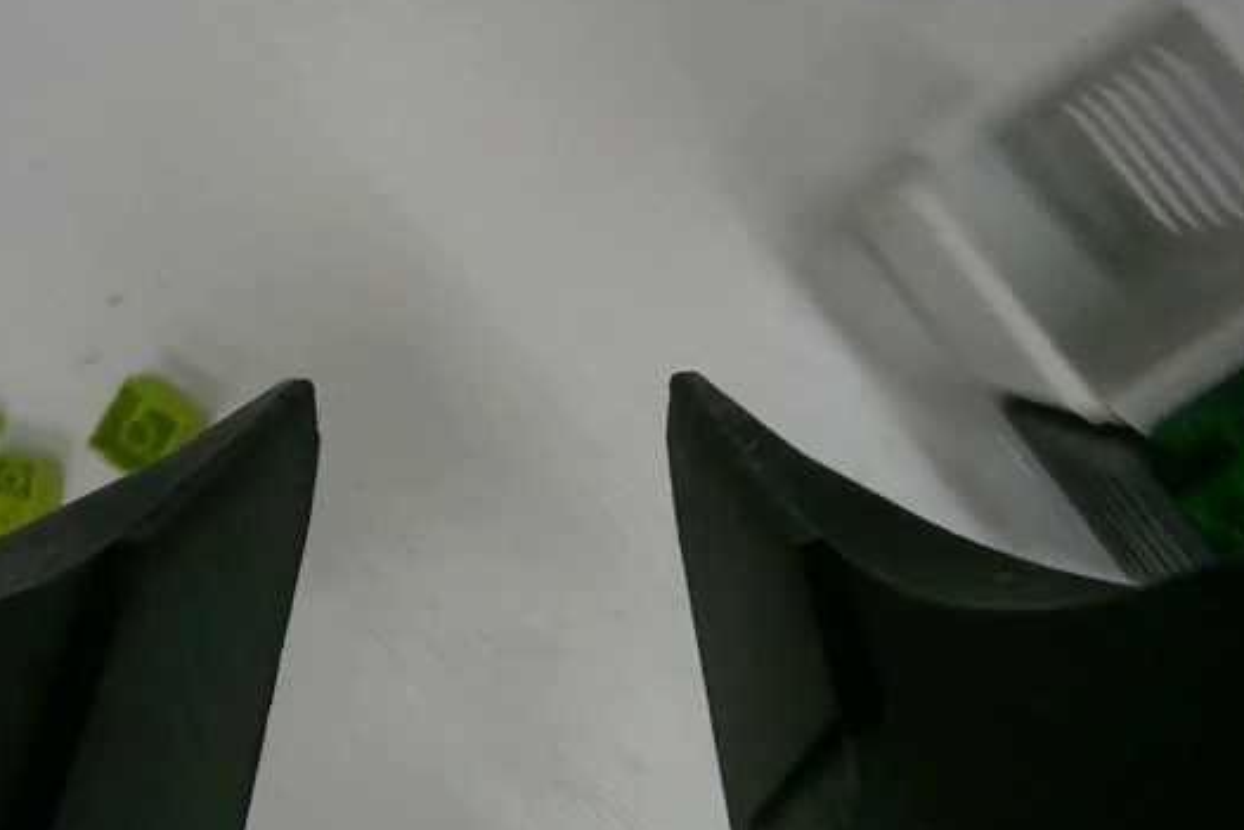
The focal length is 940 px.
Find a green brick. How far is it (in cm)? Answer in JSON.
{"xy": [150, 417], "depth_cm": 37.1}
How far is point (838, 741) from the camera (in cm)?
6.7
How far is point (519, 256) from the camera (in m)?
0.357
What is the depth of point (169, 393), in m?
0.380
